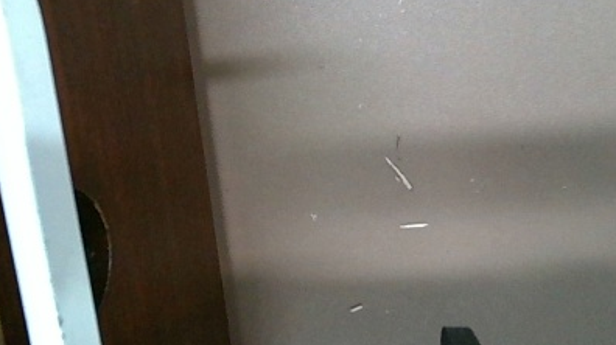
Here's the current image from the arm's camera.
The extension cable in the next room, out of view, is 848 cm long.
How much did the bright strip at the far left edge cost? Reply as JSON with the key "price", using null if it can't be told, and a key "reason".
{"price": null, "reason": "The photo does not show what it cost."}
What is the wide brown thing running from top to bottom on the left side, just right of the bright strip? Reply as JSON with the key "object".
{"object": "dark wood-look panel"}
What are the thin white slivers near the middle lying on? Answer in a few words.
On a plain grey surface.
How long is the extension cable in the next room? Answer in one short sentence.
The extension cable is 848 cm long.
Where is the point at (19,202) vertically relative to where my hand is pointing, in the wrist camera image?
up by 0.050 m
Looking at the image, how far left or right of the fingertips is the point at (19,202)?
left by 0.042 m
